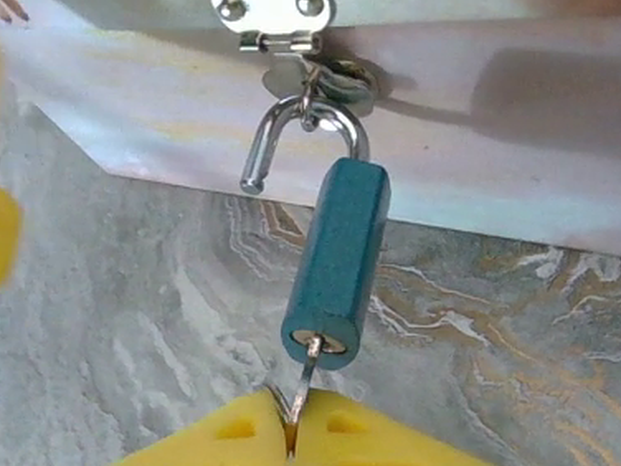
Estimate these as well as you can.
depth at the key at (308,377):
3.5 inches
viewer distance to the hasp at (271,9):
3.8 inches
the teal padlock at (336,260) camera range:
3.4 inches
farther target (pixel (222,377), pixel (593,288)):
Pixel (222,377)
